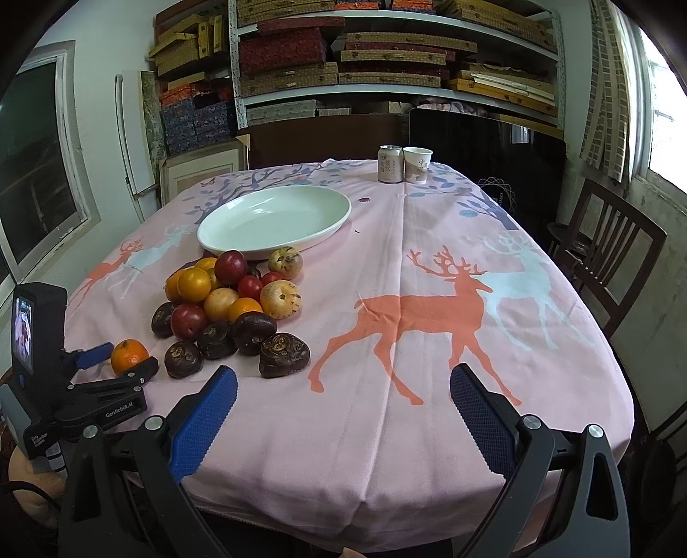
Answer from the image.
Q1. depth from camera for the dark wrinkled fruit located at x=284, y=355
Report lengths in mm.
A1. I'd estimate 206 mm.

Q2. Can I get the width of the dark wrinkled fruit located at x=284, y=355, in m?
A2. Somewhere near 0.042 m.

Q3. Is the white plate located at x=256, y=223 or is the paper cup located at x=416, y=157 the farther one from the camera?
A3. The paper cup sits farther back.

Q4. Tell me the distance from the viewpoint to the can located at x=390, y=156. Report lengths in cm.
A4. Close to 56.0 cm.

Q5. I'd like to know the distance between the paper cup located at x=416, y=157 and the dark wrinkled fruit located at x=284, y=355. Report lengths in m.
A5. About 0.543 m apart.

